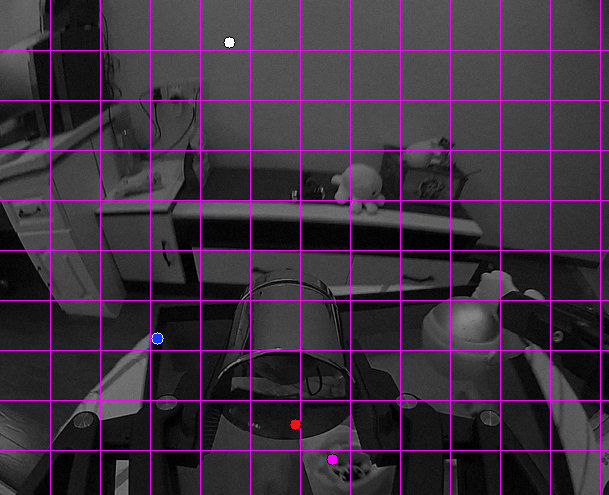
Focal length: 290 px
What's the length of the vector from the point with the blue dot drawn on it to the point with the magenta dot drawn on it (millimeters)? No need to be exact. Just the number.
132
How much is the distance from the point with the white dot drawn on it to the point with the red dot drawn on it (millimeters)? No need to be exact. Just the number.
1167
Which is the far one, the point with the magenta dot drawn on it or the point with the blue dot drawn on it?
point with the blue dot drawn on it
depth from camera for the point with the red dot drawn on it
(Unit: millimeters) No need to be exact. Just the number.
88
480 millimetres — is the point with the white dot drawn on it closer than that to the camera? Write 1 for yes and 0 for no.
0
